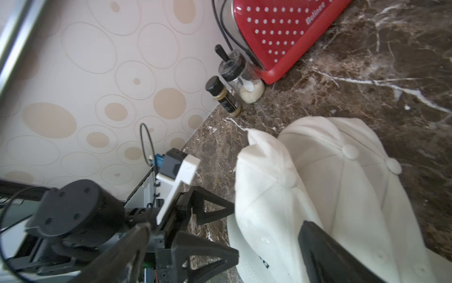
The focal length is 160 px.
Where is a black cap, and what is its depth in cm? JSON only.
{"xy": [214, 85], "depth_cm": 36.2}
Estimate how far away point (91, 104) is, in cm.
44.6
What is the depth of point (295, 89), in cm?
33.9
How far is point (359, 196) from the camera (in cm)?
13.2
